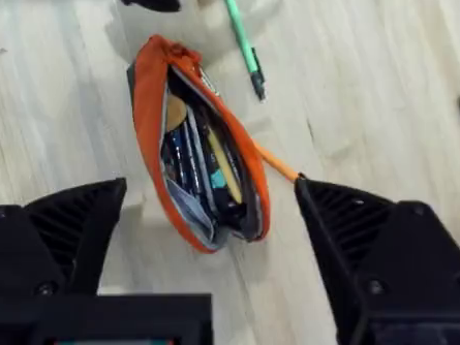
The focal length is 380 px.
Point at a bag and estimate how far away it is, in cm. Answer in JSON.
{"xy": [213, 212], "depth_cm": 39.1}
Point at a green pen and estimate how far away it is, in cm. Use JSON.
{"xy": [249, 55], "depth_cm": 44.2}
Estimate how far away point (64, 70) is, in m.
0.413
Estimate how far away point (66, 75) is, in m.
0.413
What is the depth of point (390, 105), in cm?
47.6
